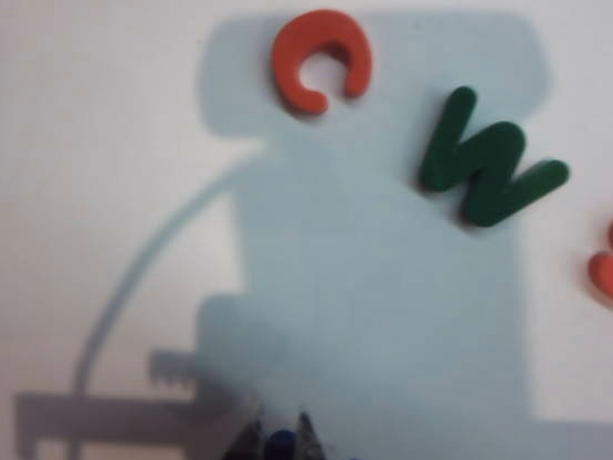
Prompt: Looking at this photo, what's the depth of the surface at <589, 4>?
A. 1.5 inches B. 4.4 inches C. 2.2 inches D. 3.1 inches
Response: B.

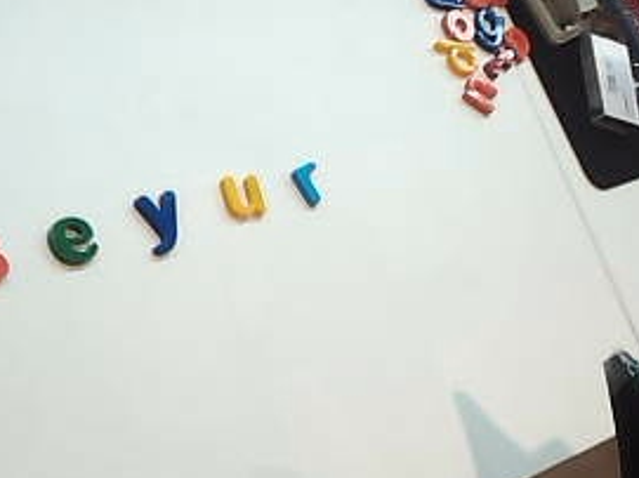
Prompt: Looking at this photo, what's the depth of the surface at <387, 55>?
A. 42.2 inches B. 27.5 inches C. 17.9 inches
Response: B.

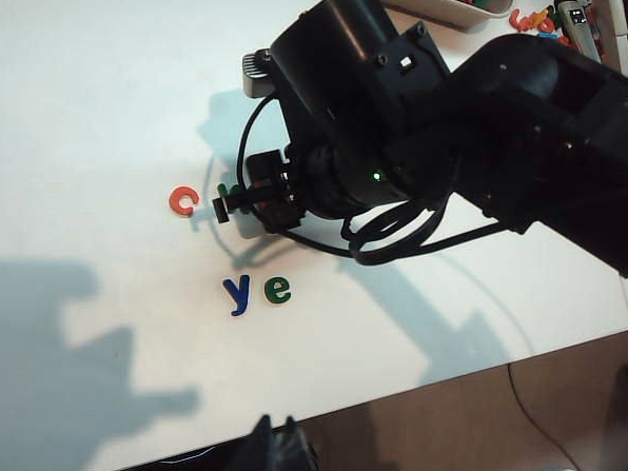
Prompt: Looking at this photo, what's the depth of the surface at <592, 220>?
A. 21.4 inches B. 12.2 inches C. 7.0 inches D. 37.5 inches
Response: C.

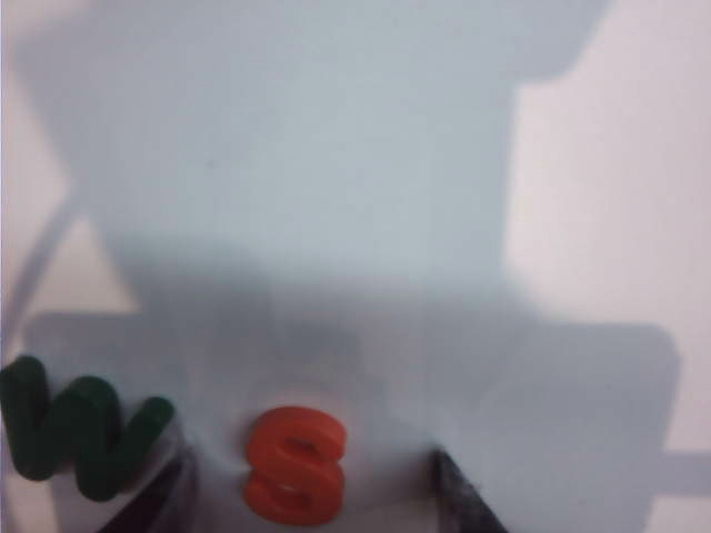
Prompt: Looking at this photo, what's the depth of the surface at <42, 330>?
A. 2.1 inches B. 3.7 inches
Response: B.

